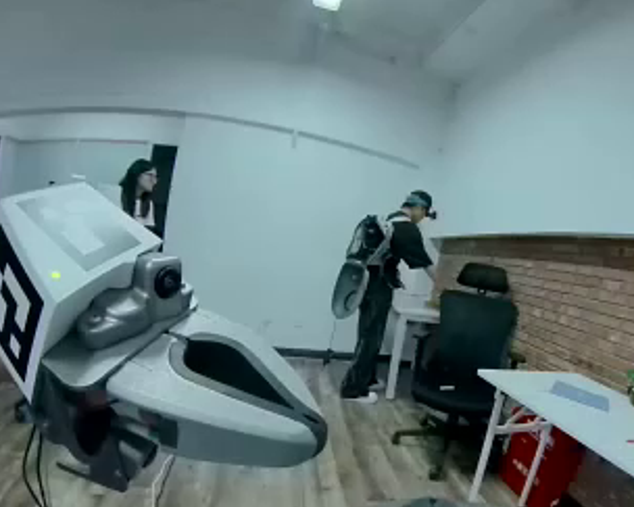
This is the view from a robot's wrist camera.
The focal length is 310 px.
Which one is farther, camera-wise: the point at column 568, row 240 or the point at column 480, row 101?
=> point at column 480, row 101
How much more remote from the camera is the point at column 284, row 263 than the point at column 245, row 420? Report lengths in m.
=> 3.01
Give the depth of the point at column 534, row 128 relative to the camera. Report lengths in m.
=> 1.79
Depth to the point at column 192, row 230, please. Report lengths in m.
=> 3.09
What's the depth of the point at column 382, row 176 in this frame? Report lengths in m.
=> 3.21
